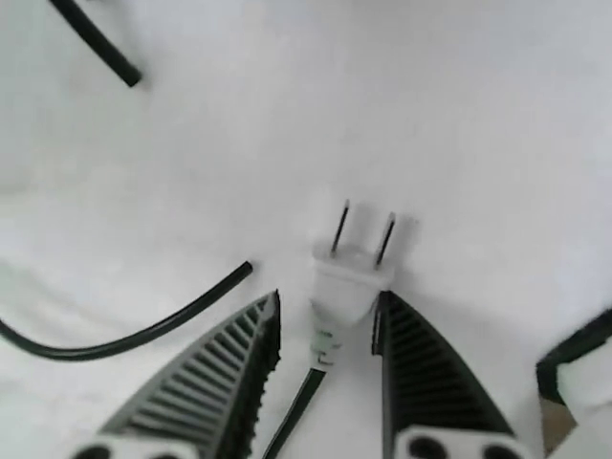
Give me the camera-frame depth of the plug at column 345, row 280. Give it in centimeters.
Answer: 13.0 cm
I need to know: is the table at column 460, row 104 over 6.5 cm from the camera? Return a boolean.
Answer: true
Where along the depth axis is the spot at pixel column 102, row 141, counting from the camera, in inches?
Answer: 4.9 in
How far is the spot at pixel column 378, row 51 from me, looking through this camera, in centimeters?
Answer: 10.6 cm
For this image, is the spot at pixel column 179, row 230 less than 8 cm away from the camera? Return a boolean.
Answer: false
